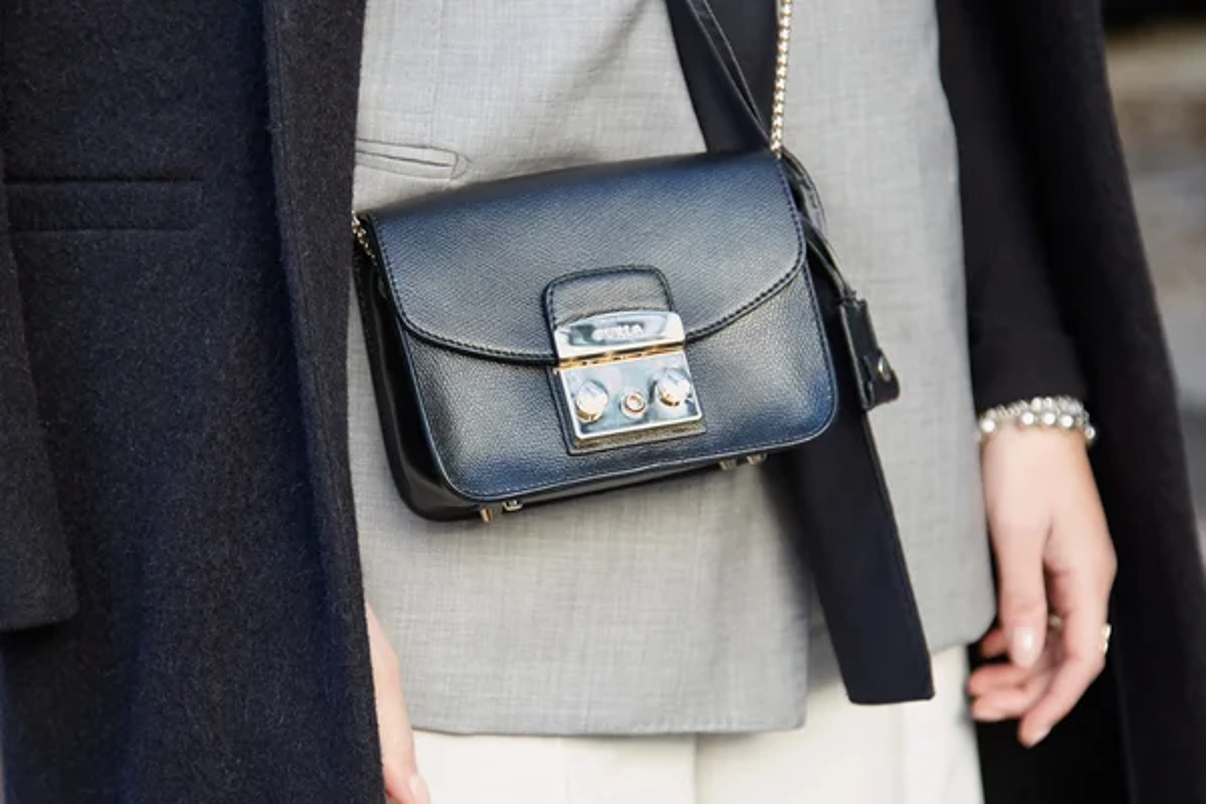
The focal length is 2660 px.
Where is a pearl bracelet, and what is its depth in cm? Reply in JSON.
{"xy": [1040, 417], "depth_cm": 114.2}
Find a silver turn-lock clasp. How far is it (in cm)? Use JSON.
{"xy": [626, 376], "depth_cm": 97.3}
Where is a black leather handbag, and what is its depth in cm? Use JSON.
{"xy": [599, 328], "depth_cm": 97.3}
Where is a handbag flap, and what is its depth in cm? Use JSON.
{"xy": [587, 230], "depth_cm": 98.2}
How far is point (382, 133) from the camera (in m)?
0.972
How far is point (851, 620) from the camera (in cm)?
104.5
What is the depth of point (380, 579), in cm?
98.9
